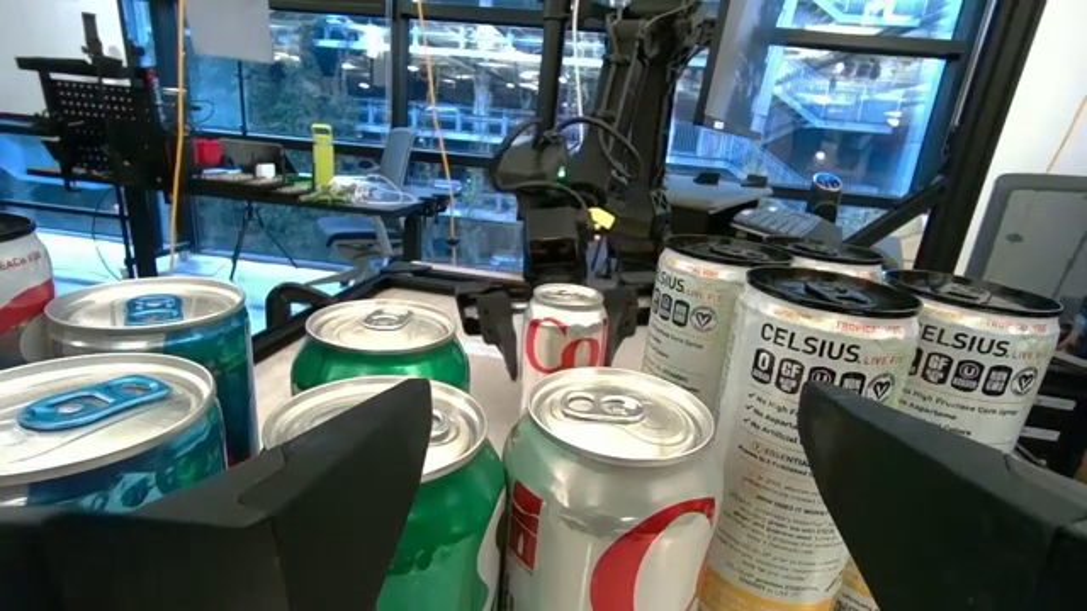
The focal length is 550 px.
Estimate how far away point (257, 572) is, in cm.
5.7
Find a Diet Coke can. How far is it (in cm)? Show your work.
Pixel: (564, 331)
Edges: (524, 343), (607, 347)
Size in the image = √((607 - 524)² + (347 - 343)²) = 83 px
Physical size ≈ 6.1 cm
Distance from the camera = focal length × physical size / size in the image = 550 × 6.1 / 83 = 40.4 cm
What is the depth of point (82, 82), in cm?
199.3
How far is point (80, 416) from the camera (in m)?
0.114
